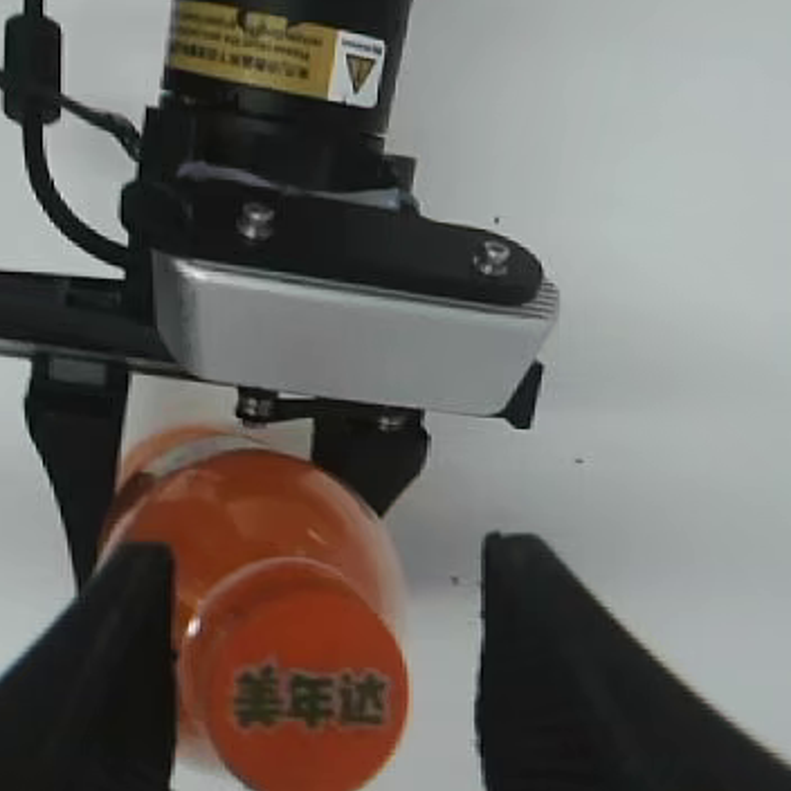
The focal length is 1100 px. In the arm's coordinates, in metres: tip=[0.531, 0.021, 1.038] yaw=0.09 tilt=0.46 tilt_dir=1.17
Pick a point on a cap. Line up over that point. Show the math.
Cap: pixel (291, 706)
Going straight down, the gripper lands at: (229, 527)
Offset right in the image ≈ 0.002 m
Offset up in the image ≈ -0.020 m
Image right, in the arm's axes = (cos(yaw), sin(yaw)) = (cos(0.09), sin(0.09)) = (0.996, 0.090)
Image up, in the arm's axes = (-sin(yaw), cos(yaw)) = (-0.090, 0.996)
Move = offset right * image right + offset up * image up = 0.002 * (0.996, 0.090) + (-0.020) * (-0.090, 0.996) = (0.004, -0.020) m
New position = tip + move = (0.531, 0.021) + (0.004, -0.020) = (0.535, 0.001) m
Distance to move = sqrt(0.004^2 + (-0.020)^2) = 0.02040 m
Lined up to begin with (within 0.02 m)? 0.02040 >= 0.02, so no
